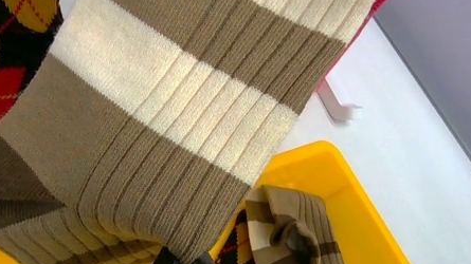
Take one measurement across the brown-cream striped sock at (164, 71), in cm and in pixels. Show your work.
Physical span ≈ 6.5 cm
Opposite edges: (72, 10), (276, 146)
Span in the image = √((276 − 72)² + (146 − 10)²) = 245 px
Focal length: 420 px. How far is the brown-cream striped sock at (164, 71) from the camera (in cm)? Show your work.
Depth = focal length × physical span ÷ span in the image = 420 × 6.5 ÷ 245 = 11.1 cm
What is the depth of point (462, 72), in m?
0.709
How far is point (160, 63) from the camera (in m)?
0.107
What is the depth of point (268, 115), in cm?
10.8
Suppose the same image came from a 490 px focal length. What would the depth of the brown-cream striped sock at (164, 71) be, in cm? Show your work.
Depth = focal length × physical span ÷ span in the image = 490 × 6.5 ÷ 245 = 13.0 cm
